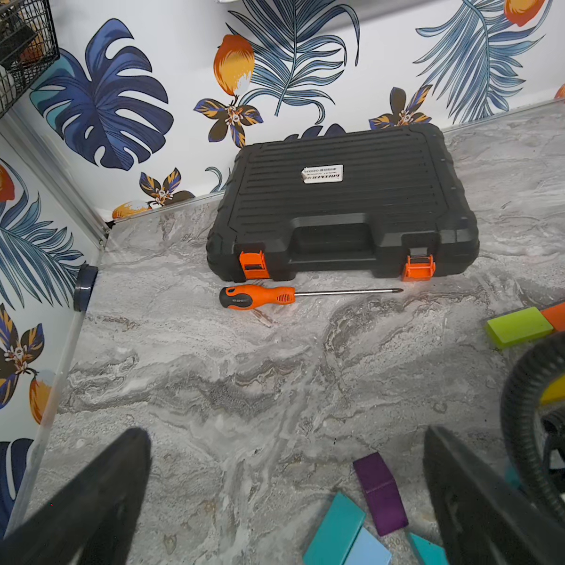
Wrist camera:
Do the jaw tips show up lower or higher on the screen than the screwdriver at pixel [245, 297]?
lower

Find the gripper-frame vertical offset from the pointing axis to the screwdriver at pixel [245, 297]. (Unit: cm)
15.0 centimeters down

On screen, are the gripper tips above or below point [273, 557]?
above

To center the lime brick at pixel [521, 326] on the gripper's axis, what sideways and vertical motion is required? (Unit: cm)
26.9 centimeters right, 13.3 centimeters down

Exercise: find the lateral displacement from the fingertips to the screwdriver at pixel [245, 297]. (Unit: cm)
5.9 centimeters left

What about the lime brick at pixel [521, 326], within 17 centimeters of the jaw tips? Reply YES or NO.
NO

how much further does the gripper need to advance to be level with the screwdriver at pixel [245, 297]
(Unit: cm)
32.0 centimeters

